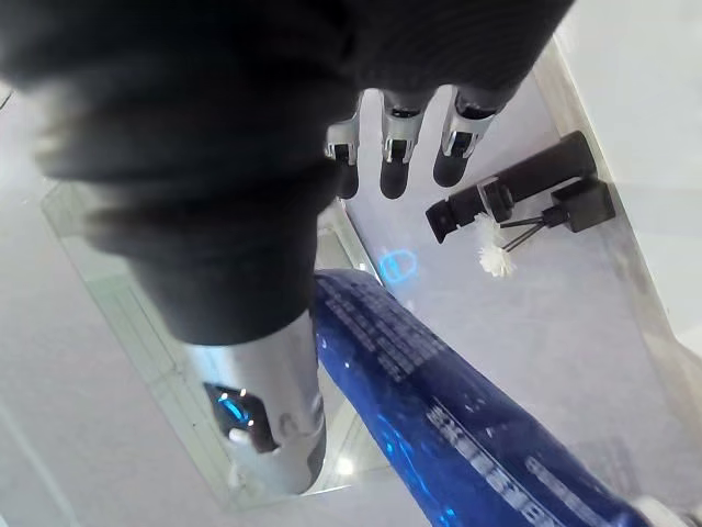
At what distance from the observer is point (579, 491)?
0.213 ft

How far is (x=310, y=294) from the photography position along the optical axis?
6.9cm

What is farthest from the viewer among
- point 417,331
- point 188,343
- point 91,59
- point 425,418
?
point 417,331

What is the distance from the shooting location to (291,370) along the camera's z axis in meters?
0.069

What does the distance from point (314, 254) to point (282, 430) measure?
42mm

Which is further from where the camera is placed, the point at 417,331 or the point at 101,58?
the point at 417,331

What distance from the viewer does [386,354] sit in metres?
0.098

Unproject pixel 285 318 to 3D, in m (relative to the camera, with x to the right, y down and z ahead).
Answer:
(-0.011, 0.008, 0.064)

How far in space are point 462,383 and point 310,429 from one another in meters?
0.042

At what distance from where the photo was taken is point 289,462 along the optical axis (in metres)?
0.081

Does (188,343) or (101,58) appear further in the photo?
(188,343)

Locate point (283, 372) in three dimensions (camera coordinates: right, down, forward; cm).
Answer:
(-1.2, 2.0, 6.8)

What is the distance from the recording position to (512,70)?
0.215 feet

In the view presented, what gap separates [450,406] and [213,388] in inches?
2.26

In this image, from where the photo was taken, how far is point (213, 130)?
1.78 inches

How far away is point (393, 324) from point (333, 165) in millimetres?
61

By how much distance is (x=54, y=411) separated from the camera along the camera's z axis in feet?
2.730

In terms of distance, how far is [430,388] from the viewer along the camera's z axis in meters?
0.088

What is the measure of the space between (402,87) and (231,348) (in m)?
0.060

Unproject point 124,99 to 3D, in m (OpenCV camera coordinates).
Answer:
(-0.027, -0.022, 0.041)

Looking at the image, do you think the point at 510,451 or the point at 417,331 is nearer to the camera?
the point at 510,451

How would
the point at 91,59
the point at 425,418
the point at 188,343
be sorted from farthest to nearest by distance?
the point at 425,418, the point at 188,343, the point at 91,59
